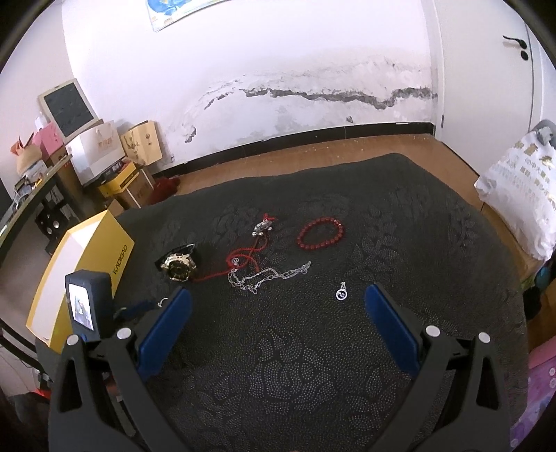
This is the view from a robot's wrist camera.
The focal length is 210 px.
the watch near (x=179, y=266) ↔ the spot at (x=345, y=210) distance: 27.3 cm
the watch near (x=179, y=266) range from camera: 28.8 cm
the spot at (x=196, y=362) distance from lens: 20.8 cm
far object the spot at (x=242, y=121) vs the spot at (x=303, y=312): The spot at (x=242, y=121)
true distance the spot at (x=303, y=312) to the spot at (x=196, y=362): 14.8 cm
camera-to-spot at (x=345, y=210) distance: 33.3 cm
